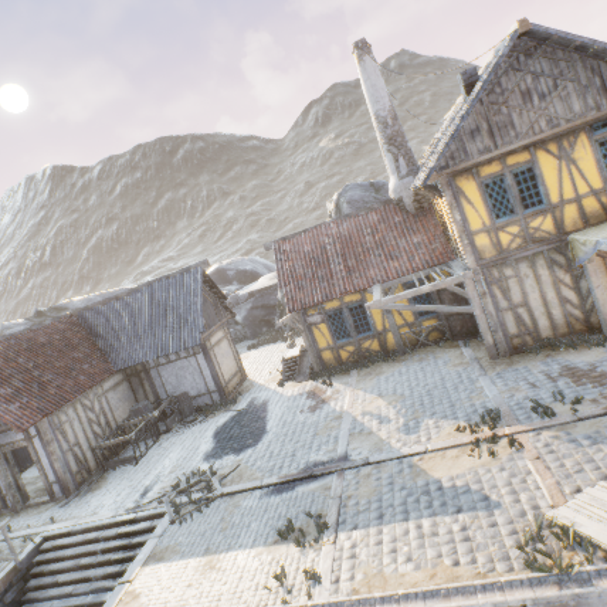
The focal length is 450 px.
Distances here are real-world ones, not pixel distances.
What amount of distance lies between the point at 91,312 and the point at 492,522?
19.1 meters

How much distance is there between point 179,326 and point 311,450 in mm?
8689

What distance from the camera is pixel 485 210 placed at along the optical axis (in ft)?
45.5

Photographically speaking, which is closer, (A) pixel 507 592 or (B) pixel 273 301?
(A) pixel 507 592

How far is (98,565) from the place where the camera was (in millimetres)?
12194

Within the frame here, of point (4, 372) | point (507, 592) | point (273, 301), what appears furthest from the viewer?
point (273, 301)

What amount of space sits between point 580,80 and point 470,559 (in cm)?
1210

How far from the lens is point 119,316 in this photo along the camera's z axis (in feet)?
67.5

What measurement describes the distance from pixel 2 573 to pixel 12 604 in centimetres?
85

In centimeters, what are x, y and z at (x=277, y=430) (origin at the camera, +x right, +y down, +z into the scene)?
(-95, 412, 1514)

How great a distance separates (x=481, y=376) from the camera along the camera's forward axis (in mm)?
13992

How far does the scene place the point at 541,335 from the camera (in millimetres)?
14456

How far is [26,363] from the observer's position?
55.3 feet

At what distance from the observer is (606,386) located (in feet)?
37.3

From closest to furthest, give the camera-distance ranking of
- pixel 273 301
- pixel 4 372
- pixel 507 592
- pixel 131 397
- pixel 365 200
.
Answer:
pixel 507 592, pixel 4 372, pixel 131 397, pixel 365 200, pixel 273 301

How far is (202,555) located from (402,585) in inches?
181

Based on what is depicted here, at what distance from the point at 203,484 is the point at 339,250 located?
10.2 meters

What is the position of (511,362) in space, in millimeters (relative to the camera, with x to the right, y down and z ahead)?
(6084, 1701, 14277)

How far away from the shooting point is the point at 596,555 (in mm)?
7165

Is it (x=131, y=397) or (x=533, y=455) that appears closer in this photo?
(x=533, y=455)

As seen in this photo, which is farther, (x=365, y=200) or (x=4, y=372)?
(x=365, y=200)

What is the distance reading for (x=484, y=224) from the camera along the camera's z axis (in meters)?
13.9

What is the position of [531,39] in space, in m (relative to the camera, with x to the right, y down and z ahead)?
(6.09, -7.19, 12.46)
